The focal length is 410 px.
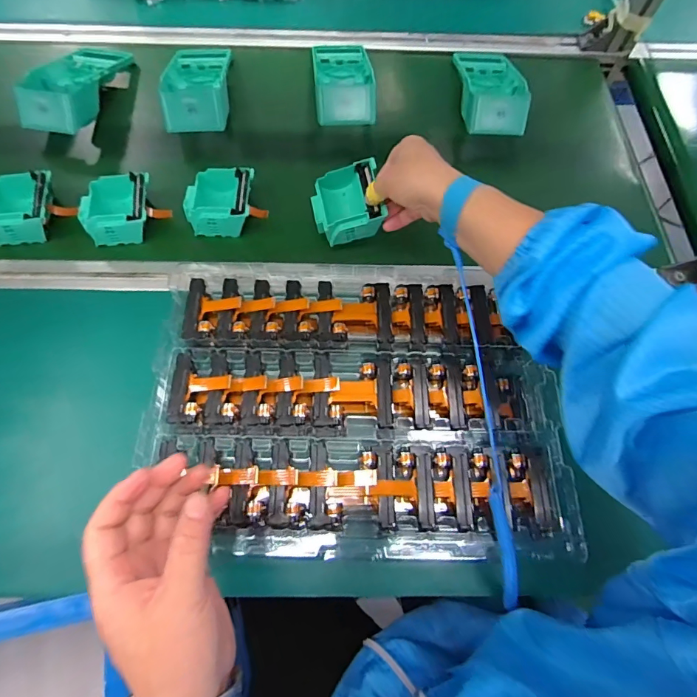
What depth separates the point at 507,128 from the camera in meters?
0.56

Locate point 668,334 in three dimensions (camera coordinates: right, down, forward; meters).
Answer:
(0.194, -0.008, 0.251)

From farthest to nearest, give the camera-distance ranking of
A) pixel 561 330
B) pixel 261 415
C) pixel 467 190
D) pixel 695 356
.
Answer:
pixel 261 415, pixel 467 190, pixel 561 330, pixel 695 356

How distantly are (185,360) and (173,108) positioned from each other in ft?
1.19

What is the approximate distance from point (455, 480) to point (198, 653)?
23.0 centimetres

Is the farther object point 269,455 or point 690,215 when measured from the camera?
point 690,215

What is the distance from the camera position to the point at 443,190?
1.154 ft

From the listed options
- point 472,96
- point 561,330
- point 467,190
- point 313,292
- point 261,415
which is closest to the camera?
point 561,330

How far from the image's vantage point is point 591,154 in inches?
27.13

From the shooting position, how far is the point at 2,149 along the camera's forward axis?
0.60 meters

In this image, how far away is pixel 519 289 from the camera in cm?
30.7

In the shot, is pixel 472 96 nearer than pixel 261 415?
No

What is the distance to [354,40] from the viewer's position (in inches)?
27.12

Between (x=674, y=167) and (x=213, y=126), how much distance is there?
70.3cm

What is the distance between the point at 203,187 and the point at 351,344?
0.885 feet

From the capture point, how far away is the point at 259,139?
1.978 ft

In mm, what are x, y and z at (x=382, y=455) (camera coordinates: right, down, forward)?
(30, 95, 368)

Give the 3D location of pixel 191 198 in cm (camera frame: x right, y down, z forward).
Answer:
(-18.7, -17.8, 49.2)

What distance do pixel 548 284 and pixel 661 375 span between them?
8.8 cm

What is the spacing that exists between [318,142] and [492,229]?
37.9 cm

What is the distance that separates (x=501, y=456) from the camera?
36.5cm

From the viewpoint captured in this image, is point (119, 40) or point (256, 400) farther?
point (119, 40)

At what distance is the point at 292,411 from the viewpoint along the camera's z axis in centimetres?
38.1
